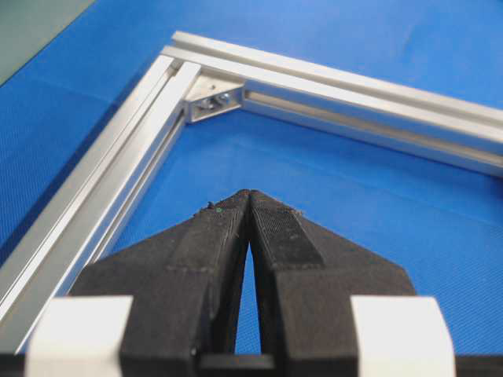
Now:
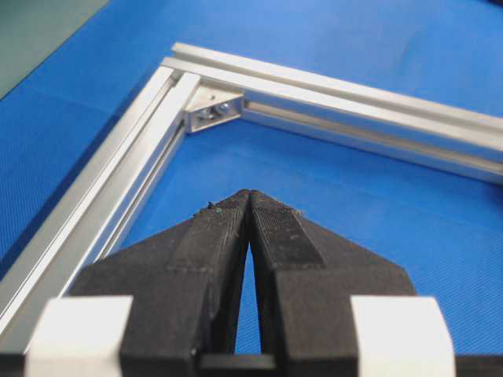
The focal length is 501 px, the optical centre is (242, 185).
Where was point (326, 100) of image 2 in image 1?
[327, 91]
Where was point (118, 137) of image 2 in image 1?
[118, 125]
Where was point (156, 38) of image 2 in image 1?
[156, 26]
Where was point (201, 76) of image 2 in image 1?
[201, 65]
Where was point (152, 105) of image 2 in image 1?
[153, 94]
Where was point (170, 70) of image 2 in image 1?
[171, 59]
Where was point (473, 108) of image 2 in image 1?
[474, 101]
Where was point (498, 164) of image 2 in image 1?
[498, 157]
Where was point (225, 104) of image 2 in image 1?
[226, 93]
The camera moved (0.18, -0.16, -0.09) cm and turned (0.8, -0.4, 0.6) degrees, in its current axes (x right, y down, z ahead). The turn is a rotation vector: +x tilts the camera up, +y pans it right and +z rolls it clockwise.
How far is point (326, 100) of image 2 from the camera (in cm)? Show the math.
In image 1: (327, 91)
Lens distortion: small
Without the rotation = (327, 91) rotated by (-0.8, 0.4, -0.6) degrees = (329, 97)
Shift in x = 329 - 326 = 3 px, too small to triangulate
Depth ~ 30.8 cm
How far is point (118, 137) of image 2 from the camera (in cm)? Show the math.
In image 1: (118, 125)
Lens distortion: small
Without the rotation = (118, 125) rotated by (-0.8, 0.4, -0.6) degrees = (121, 133)
Shift in y = 133 - 137 = -4 px, too small to triangulate
Depth ~ 27.8 cm
